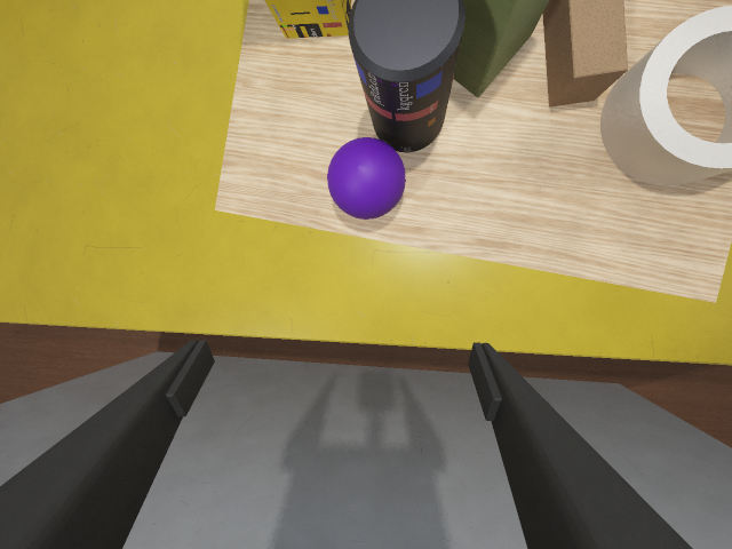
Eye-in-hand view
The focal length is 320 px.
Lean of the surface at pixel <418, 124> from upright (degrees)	0
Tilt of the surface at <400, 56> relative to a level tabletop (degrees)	0
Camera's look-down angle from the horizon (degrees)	81
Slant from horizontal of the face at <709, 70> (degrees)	90
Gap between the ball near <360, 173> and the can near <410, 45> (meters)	0.007
